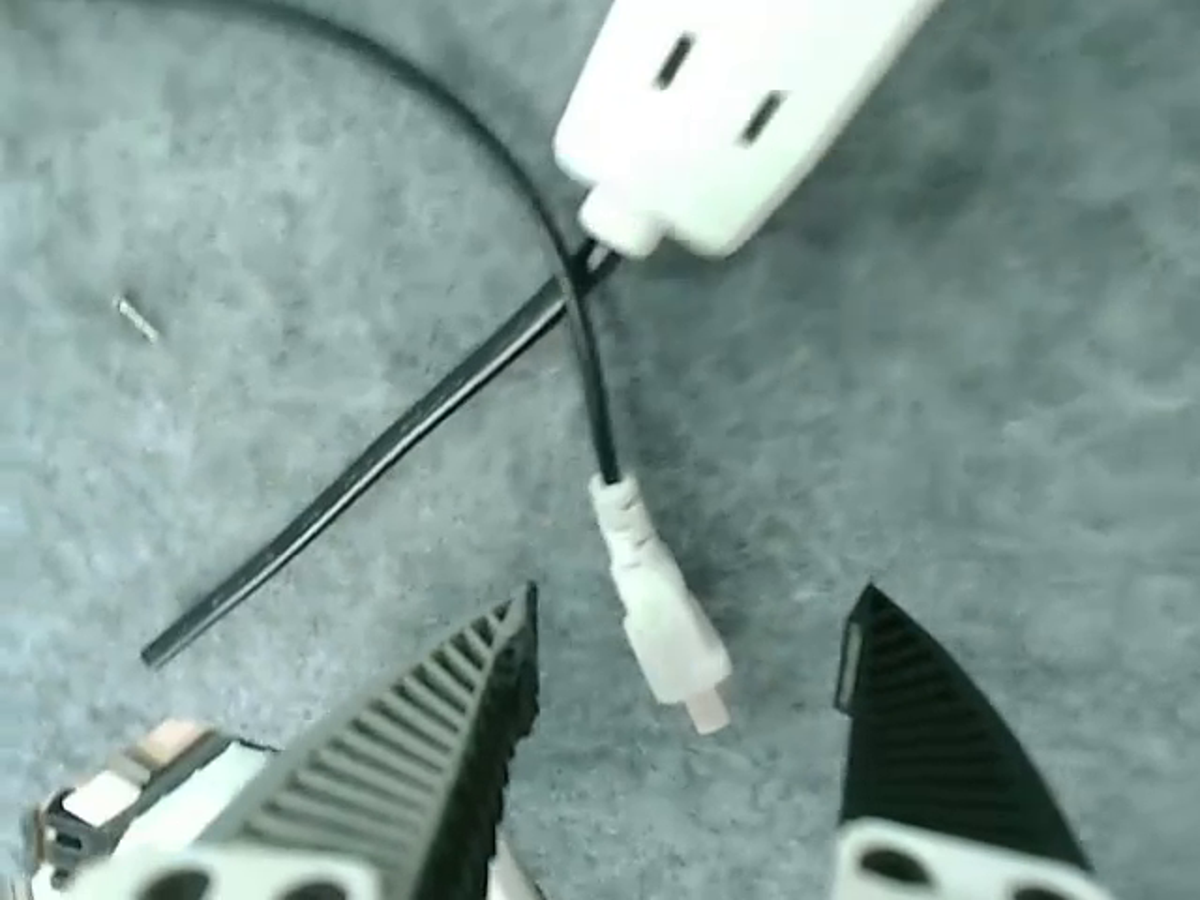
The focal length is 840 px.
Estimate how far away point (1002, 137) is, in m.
0.114
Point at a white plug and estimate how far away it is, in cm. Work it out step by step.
Position in the image: (659, 610)
Endpoints: (624, 619), (687, 587)
Size in the image = √((687 - 624)² + (619 - 587)²) = 71 px
Real size ≈ 1.2 cm
Depth = focal length × real size / size in the image = 840 × 1.2 / 71 = 14.2 cm
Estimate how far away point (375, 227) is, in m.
0.125
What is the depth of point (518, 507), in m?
0.150
